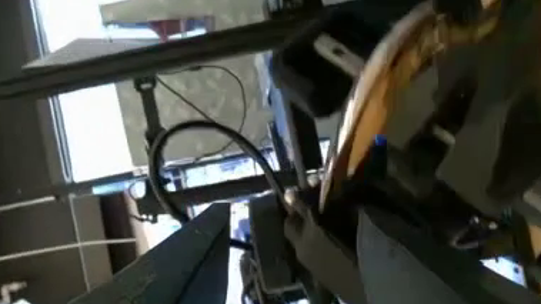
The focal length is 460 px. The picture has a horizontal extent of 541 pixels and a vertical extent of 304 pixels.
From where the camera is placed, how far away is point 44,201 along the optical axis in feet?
11.347

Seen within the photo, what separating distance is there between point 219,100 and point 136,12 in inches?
65.53

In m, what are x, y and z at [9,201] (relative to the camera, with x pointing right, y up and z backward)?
(-2.023, -0.387, -3.488)

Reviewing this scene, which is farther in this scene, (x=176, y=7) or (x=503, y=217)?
(x=176, y=7)

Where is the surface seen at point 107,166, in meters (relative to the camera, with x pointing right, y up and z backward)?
(-1.256, -0.110, -3.514)

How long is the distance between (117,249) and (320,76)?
11.511 feet

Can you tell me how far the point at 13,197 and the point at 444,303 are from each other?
3.985 metres

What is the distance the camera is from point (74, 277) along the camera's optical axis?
3438mm

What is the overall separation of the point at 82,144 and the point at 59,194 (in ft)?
1.364

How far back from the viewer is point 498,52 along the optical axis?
163 millimetres

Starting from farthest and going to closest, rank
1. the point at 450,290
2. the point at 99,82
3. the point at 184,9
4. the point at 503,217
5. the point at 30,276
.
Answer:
the point at 30,276 > the point at 184,9 > the point at 99,82 > the point at 503,217 > the point at 450,290

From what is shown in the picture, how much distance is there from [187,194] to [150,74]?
1.755 ft

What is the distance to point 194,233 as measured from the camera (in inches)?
3.33

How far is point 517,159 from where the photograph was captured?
0.621 ft

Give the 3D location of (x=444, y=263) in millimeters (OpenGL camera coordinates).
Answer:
(28, -18, -75)

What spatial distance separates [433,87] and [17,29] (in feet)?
13.150

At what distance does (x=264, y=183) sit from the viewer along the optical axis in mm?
1184

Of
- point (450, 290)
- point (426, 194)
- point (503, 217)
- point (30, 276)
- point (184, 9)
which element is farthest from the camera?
point (30, 276)

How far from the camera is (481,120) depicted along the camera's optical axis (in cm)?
18.2

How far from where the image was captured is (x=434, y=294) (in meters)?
0.070

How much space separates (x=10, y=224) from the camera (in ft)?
11.329

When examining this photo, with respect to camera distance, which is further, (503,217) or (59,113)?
(59,113)
